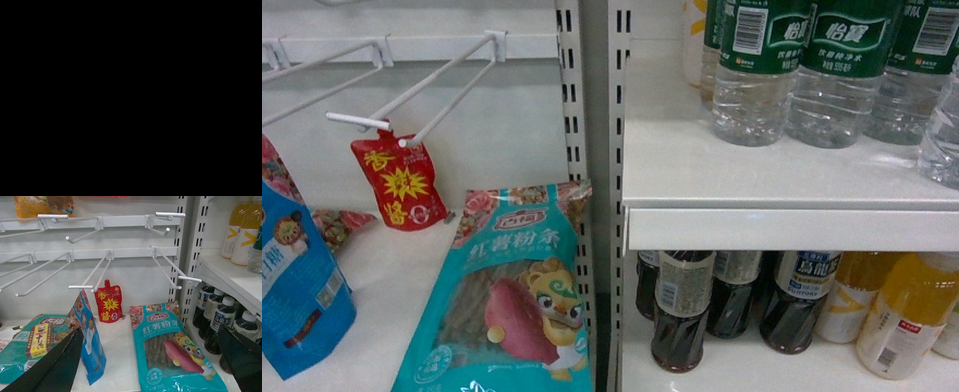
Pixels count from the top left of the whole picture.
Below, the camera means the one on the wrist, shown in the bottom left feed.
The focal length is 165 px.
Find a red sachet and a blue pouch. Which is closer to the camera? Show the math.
Red sachet: at (108, 307), depth ≈ 61.4 cm
Blue pouch: at (90, 339), depth ≈ 40.8 cm
Comparison: 40.8 < 61.4
Answer: blue pouch
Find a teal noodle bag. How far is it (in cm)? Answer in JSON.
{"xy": [172, 347], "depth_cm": 46.3}
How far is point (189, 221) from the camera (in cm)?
56.0
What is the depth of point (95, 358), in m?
0.407
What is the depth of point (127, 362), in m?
0.476
